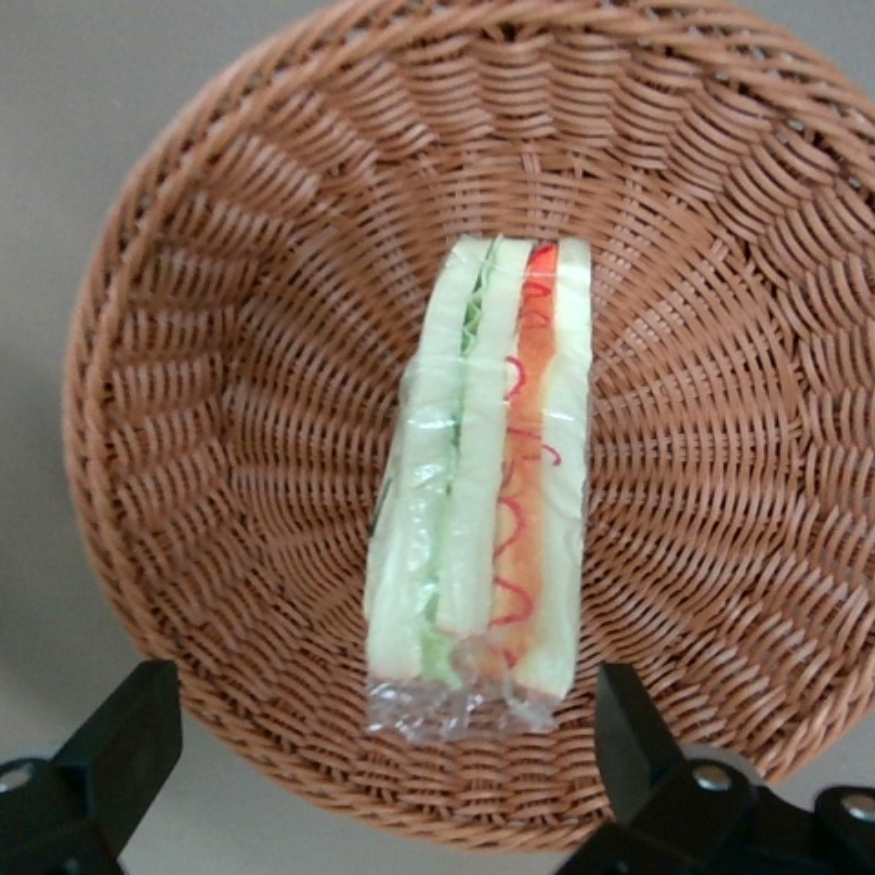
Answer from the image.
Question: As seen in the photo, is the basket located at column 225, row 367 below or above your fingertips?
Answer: In the photo, the basket located at column 225, row 367 is above the fingertips.

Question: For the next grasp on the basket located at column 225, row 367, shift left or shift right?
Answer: Left, I think.

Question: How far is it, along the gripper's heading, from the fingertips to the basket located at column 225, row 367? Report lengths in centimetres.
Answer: Approx. 12.4 cm.

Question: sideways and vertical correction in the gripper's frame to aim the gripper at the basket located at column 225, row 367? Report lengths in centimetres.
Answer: Move the gripper 7.3 cm to the left and 6.4 cm up.

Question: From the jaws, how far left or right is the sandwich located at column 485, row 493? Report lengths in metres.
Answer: It comes to 0.022 m to the right.

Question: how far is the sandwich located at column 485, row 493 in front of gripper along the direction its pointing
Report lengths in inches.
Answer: Roughly 0.8 in.

